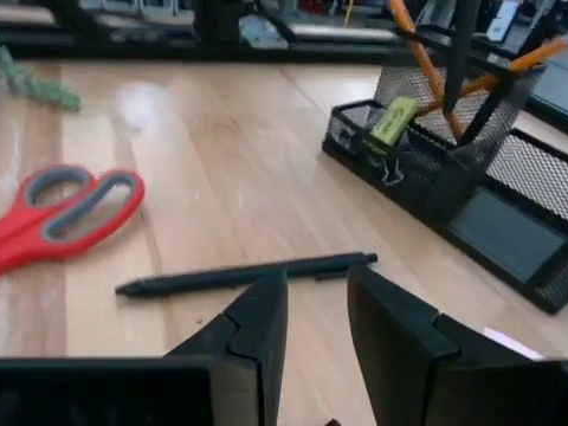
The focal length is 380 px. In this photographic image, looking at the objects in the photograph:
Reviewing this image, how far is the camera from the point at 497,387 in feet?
0.14

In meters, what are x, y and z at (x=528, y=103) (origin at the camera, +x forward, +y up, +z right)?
(0.499, 0.142, 0.317)

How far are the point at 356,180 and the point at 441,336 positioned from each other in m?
0.24

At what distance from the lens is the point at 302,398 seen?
0.525 ft

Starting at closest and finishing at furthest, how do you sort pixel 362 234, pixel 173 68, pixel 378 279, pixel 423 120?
pixel 378 279 → pixel 362 234 → pixel 423 120 → pixel 173 68

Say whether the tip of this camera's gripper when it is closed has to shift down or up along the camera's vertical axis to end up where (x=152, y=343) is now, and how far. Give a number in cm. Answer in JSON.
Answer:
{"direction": "down", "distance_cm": 3.8}

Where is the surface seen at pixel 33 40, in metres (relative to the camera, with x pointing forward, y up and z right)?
(0.366, 0.167, -0.243)

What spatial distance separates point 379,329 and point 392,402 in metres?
0.01

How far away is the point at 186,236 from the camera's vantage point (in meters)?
0.22

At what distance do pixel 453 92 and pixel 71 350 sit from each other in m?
0.27

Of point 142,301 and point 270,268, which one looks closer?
point 142,301

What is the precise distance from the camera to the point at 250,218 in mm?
245

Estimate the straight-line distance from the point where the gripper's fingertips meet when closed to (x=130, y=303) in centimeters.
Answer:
11.2

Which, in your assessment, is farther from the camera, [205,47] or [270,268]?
[205,47]

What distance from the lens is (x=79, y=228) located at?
8.22 inches

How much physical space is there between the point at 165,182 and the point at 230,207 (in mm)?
49

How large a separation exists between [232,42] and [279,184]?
256 mm

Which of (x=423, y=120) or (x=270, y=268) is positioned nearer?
(x=270, y=268)

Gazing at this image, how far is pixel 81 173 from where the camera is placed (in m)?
0.24

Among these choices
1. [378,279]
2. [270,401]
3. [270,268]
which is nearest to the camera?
[270,401]

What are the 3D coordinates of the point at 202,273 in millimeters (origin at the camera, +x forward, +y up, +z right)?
(195, -31, -41)

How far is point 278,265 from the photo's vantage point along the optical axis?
0.684 ft

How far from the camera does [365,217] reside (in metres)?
0.27

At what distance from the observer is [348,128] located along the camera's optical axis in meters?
0.31

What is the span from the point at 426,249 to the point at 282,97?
233mm

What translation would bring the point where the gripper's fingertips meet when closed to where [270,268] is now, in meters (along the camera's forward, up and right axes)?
(0.097, -0.010, -0.016)

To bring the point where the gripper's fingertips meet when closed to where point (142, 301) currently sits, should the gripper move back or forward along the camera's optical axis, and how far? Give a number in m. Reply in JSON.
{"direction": "forward", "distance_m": 0.075}
